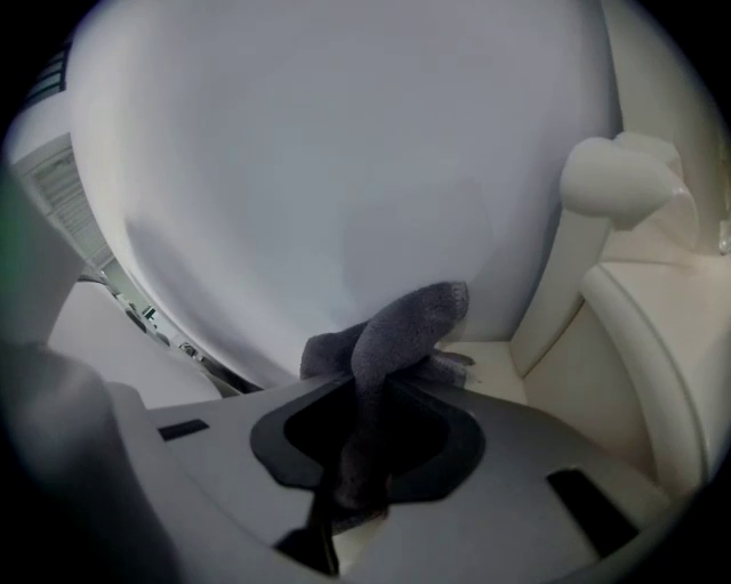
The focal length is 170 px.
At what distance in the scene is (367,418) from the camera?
0.10 metres

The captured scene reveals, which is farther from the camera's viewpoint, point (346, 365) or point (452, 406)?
point (346, 365)

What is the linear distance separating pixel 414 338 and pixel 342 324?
4.9cm

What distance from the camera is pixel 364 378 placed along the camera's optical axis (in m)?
0.10

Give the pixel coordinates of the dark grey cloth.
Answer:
(395,332)

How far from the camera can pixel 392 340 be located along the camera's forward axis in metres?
0.10

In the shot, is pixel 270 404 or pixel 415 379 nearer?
pixel 270 404

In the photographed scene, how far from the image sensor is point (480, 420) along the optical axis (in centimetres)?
5.1

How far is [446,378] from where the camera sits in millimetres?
102

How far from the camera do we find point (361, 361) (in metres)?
0.10

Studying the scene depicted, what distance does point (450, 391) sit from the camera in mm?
77

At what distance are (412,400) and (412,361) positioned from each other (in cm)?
3.0

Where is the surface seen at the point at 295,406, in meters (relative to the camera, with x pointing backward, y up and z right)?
(-0.061, -0.047, -0.031)

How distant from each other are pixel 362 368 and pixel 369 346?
0.01 metres

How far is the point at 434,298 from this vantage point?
105 mm

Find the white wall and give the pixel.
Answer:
[342, 148]

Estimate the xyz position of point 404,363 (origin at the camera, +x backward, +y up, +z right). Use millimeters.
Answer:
(-101, -44, 21)

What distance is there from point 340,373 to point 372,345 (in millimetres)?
29

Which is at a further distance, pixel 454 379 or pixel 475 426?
pixel 454 379
